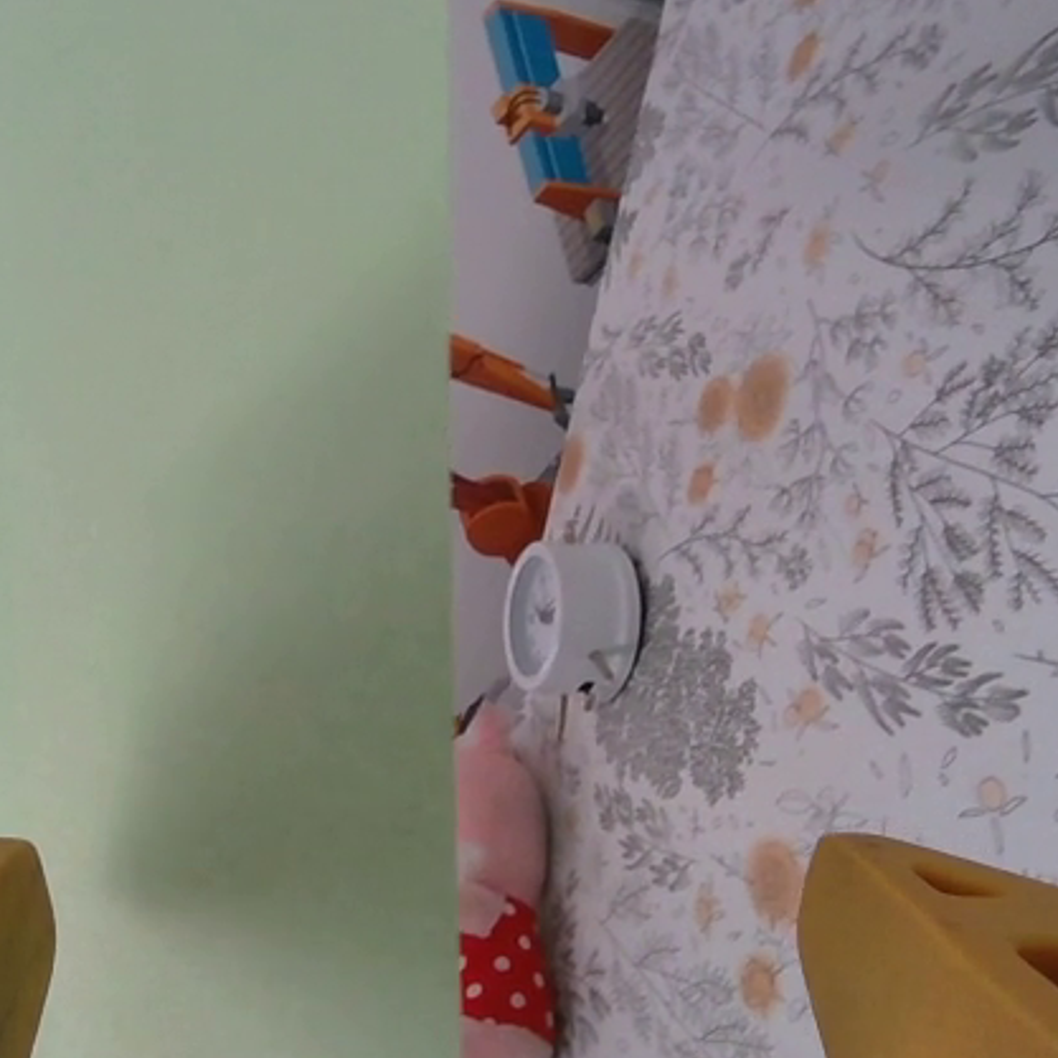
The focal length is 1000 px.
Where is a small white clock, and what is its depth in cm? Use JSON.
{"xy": [569, 620], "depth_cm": 50.6}
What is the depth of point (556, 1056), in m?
0.522
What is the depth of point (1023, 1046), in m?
0.062
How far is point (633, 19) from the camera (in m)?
0.713
